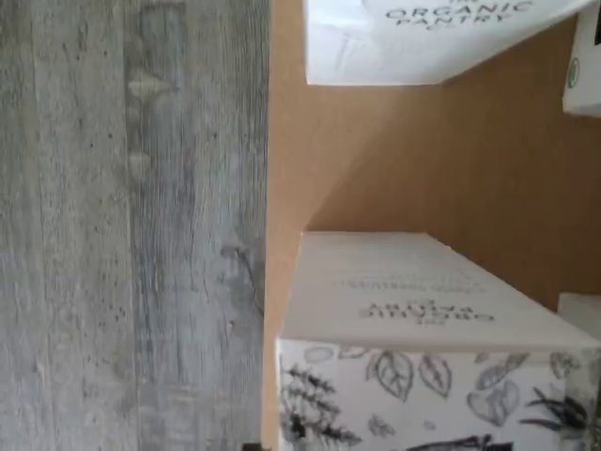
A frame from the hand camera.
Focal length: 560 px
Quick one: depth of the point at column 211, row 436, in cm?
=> In camera coordinates, the point at column 211, row 436 has a depth of 38.6cm.
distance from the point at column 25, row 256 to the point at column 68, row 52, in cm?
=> The point at column 25, row 256 and the point at column 68, row 52 sit about 13.0cm from each other.
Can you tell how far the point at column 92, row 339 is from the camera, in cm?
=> Relative to the camera, the point at column 92, row 339 sits at a depth of 37.3cm.
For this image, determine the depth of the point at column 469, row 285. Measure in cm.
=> From where the picture was taken, the point at column 469, row 285 is about 16.4cm away.
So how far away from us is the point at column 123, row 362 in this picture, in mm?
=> The range from the camera to the point at column 123, row 362 is 375mm.
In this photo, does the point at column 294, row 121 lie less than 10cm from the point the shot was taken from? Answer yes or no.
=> No.
